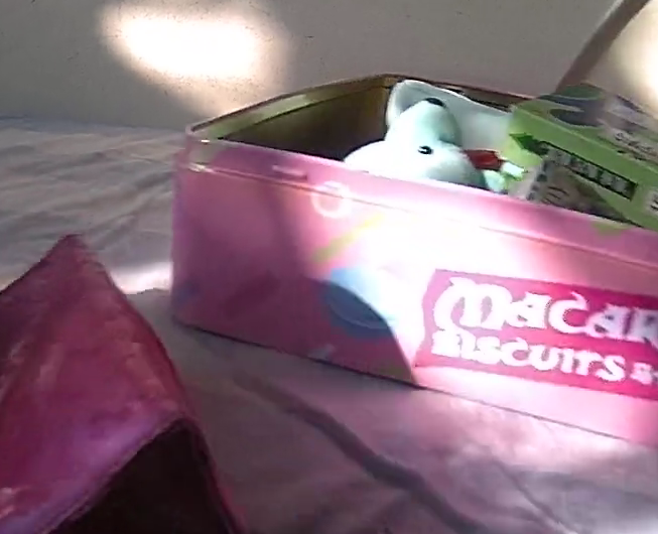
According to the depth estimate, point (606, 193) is 28.9 centimetres from the camera.
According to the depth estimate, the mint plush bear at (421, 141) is 33.3 centimetres from the camera.
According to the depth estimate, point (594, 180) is 29.2 centimetres from the camera.
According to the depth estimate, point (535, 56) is 52.4 centimetres from the camera.
